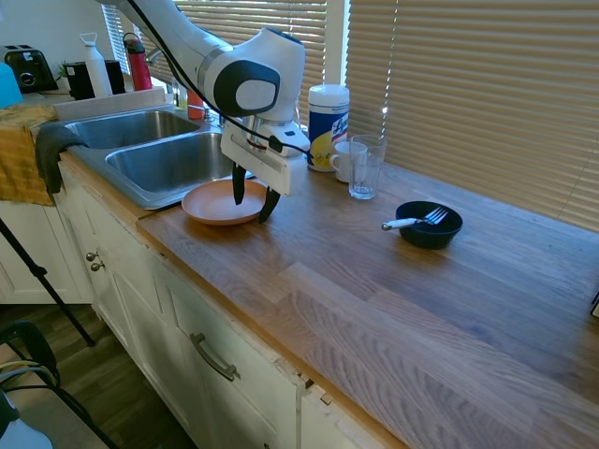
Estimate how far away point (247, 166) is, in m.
0.697
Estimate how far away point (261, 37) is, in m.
0.538
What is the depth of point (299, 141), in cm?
62.5
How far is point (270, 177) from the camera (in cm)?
66.4
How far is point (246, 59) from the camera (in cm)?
51.2
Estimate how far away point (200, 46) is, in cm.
54.0
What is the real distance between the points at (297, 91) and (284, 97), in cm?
2.7
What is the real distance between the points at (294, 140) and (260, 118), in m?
0.066
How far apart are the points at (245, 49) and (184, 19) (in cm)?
10.6
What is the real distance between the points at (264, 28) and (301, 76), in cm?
8.9
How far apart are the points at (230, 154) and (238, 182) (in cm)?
5.8
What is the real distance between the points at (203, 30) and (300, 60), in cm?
15.7
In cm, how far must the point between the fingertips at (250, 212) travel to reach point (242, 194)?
4.3
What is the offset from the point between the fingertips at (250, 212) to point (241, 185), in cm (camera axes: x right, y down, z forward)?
-1.6, -5.5, -1.0
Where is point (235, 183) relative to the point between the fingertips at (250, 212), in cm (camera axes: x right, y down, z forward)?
-2.9, -5.9, -1.2
